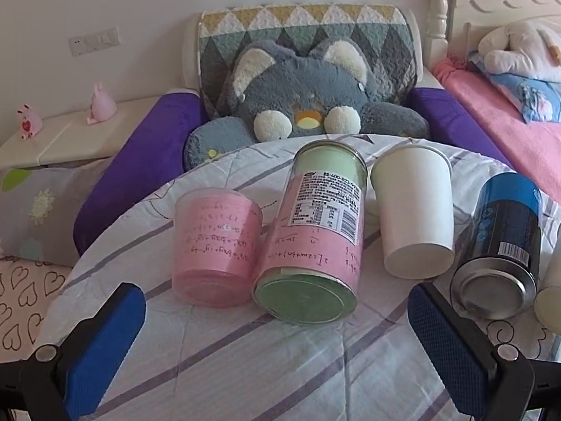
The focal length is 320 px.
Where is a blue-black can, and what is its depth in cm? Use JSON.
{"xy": [496, 276], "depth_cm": 15.6}
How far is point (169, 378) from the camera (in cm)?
17.3
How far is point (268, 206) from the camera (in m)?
0.288
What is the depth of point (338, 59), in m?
0.774
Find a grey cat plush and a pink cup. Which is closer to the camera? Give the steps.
Grey cat plush: pixel (276, 95), depth: about 78.4 cm
Pink cup: pixel (217, 220), depth: about 20.9 cm
Depths: 20.9 < 78.4
Closer: pink cup
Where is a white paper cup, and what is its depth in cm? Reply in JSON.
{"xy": [411, 178], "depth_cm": 21.9}
